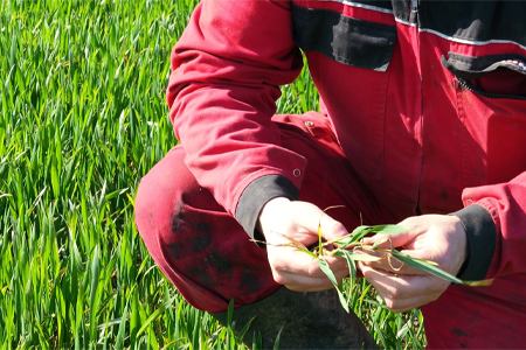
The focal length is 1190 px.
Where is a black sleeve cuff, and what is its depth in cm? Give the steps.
Pixel: (477, 242)
Edge pixels: (477, 204), (477, 280)
Size in pixels = 280 - 204 = 76 px
Physical size: about 9.0 cm
Distance = focal length * physical size / size in pixels = 1190 * 9.0 / 76 = 140.9 cm
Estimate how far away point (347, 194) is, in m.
1.69
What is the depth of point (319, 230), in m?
1.36
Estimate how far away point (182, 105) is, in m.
1.62
